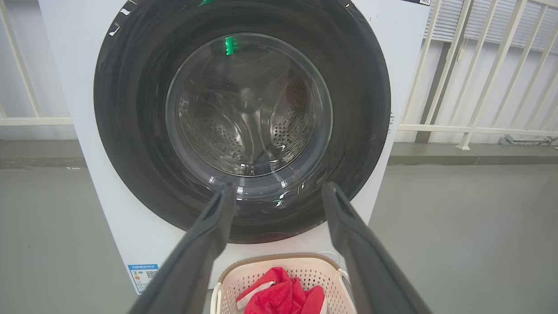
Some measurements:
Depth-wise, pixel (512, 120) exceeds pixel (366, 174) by 109 centimetres.
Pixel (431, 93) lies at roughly 143 centimetres from the camera.
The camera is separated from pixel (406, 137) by 157 centimetres.
